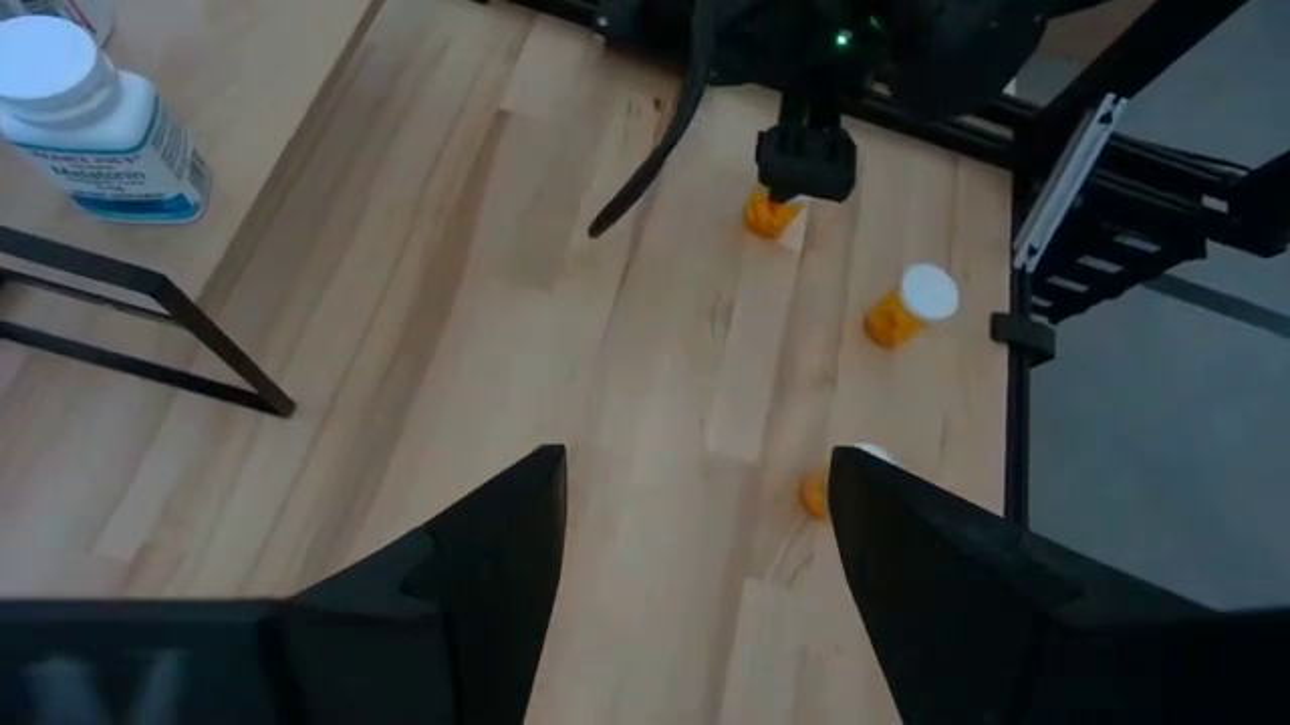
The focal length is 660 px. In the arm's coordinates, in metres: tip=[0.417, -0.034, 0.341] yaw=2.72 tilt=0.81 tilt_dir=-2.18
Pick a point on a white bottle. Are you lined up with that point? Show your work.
White bottle: at (87, 119)
Spot straight below the gripper: (562, 627)
Offset right in the image ≈ -0.206 m
Offset up in the image ≈ 0.162 m
Image right, in the arm's axes = (cos(yaw), sin(yaw)) = (cos(2.72), sin(2.72)) = (-0.912, 0.409)
Image up, in the arm's axes = (-sin(yaw), cos(yaw)) = (-0.409, -0.912)
Move = offset right × image right + offset up × image up = -0.206 × (-0.912, 0.409) + 0.162 × (-0.409, -0.912) = (0.122, -0.232) m
Goal = tip + move = (0.417, -0.034) + (0.122, -0.232) = (0.539, -0.266) m
Distance to move = √(0.122² + (-0.232)²) = 0.262 m
Lined up (within 0.02 m)? 0.262 ≥ 0.02, so no
